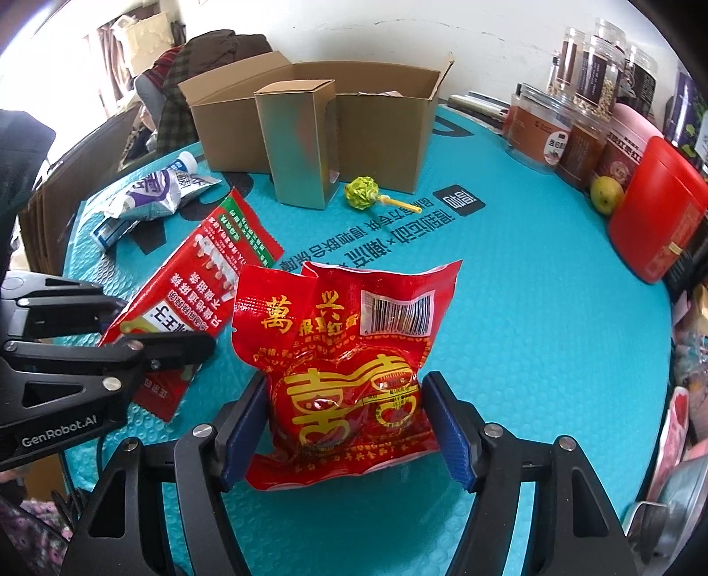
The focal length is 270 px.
Prompt: For this image, is the camera closer to point (x=148, y=298) or not, when compared with point (x=467, y=456)?
A: No
B: Yes
Response: A

Prompt: hey which is further back, point (x=509, y=187) or point (x=285, y=107)
A: point (x=509, y=187)
B: point (x=285, y=107)
Response: A

Prompt: Please report the distance between the lens and point (x=565, y=379).
A: 0.126 metres
B: 0.257 metres
Response: A

